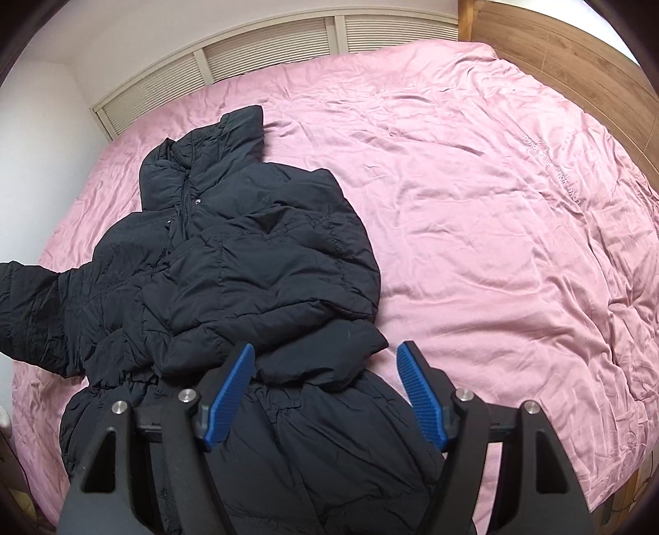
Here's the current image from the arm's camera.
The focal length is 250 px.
| the point at (x=208, y=212) distance from lens | 350 mm |
| depth at the point at (x=259, y=121) | 443 mm |
| the point at (x=225, y=135) distance from lens | 404 mm |
| camera range to the point at (x=520, y=252) | 292 mm |
| more distant of the point at (x=231, y=155) / the point at (x=287, y=316) | the point at (x=231, y=155) |
| estimated 3D distance, the point at (x=287, y=316) to the point at (x=208, y=212) | 236 mm |
